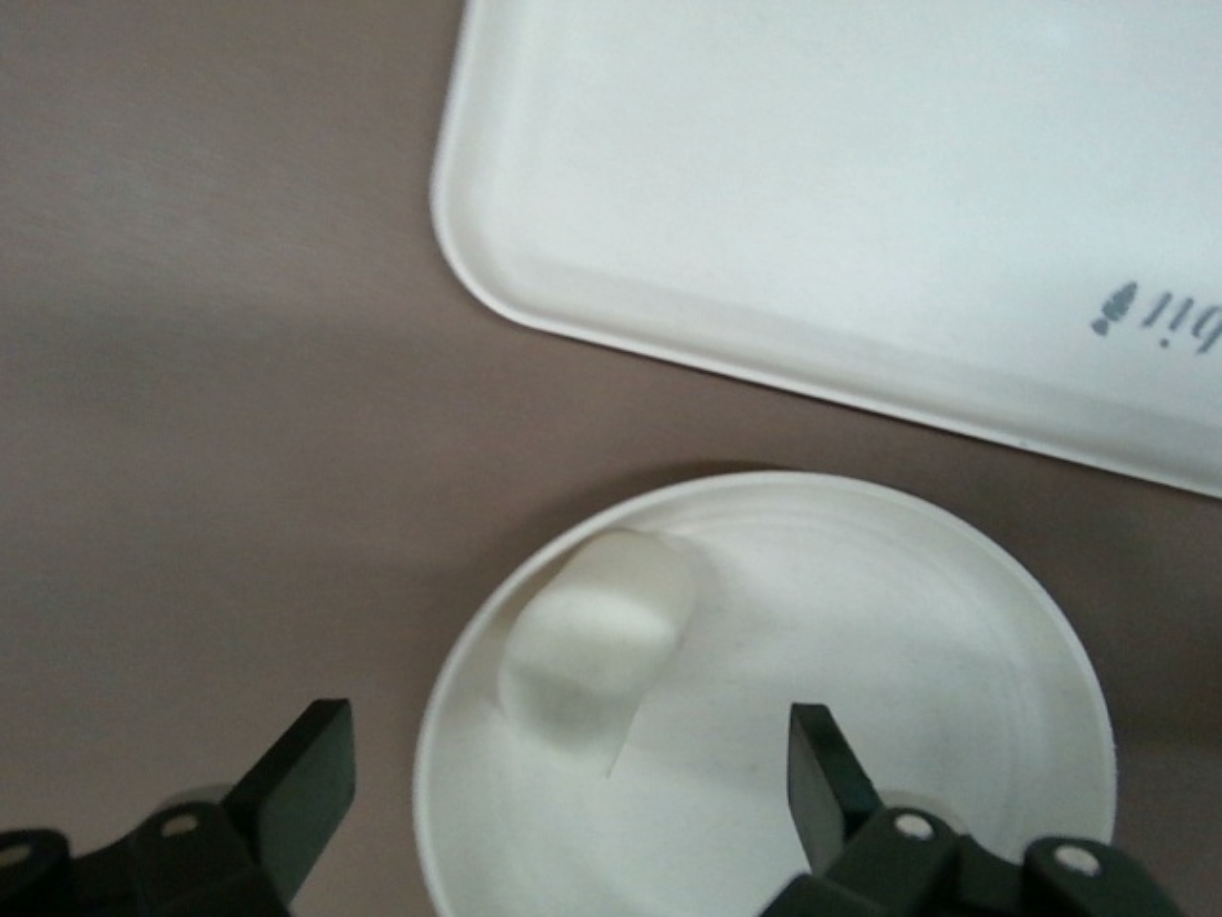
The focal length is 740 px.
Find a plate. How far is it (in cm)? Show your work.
Position in the image: (841, 667)
Opposite edges: (415, 762), (1069, 626)
Apparent size = √((1069 - 415)² + (762 - 626)²) = 668 px
Real size ≈ 18.3 cm
Distance = focal length × real size / apparent size = 740 × 18.3 / 668 = 20.3 cm
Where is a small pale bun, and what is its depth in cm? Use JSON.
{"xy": [594, 640], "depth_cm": 20.1}
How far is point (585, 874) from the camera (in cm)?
23.6
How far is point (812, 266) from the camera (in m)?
0.206
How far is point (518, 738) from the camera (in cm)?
22.4
